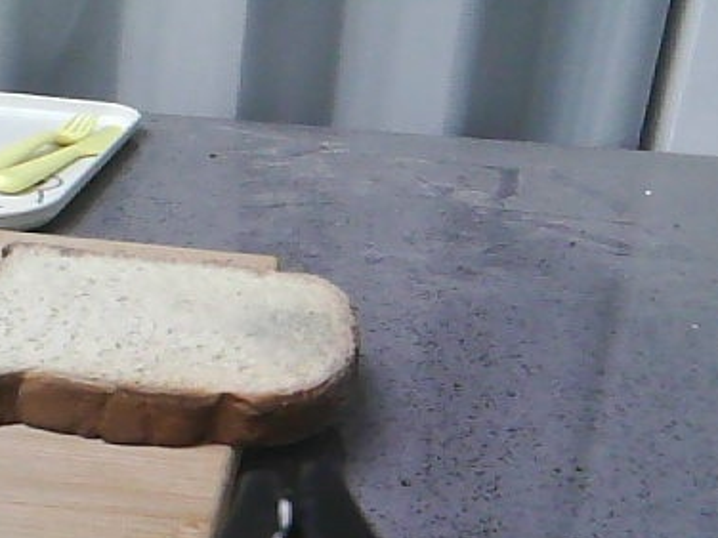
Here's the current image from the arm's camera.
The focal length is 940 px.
How far is the spot at pixel <577, 56> from where the picture was taken in centimetres? A rough figure will do. Answer in JSON.

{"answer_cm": 76}

Which is closer to the camera if you compare the spot at pixel <283, 203> and the spot at pixel <136, 306>? Answer in JSON.

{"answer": "spot at pixel <136, 306>"}

Find the distance between the spot at pixel <405, 456> and the camera. In centimetres, please. A rough figure will do. Answer in JSON.

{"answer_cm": 31}

